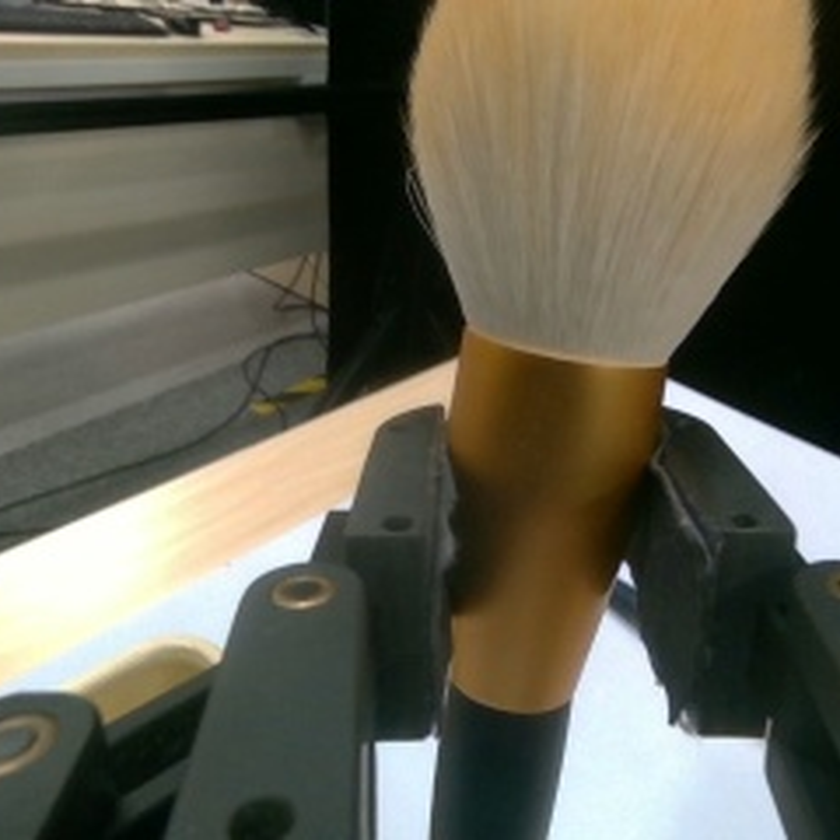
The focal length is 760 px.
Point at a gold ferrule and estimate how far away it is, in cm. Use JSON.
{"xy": [554, 421], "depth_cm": 8.3}
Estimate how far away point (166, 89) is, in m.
1.062
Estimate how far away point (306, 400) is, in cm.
181.9
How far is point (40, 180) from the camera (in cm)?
129.9
